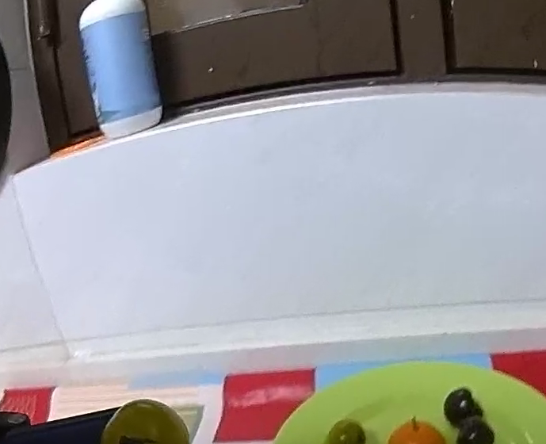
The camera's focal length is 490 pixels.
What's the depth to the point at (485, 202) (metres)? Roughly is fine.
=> 0.37
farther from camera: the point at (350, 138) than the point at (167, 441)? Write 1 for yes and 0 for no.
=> 1
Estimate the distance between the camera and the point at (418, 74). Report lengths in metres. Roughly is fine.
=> 0.41
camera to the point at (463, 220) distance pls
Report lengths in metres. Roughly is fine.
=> 0.37
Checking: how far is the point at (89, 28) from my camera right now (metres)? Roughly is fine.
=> 0.38
